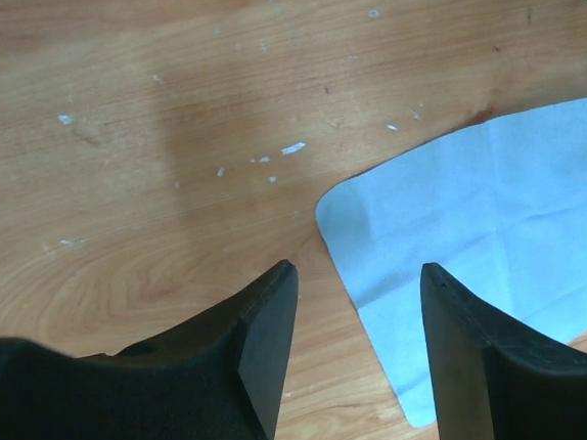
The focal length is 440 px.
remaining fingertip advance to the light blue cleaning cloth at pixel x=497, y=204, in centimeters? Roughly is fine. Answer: 5cm
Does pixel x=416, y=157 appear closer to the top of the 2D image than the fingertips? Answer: yes
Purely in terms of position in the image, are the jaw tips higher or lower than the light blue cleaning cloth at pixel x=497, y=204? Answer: lower
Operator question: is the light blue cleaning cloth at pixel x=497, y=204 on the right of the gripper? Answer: yes
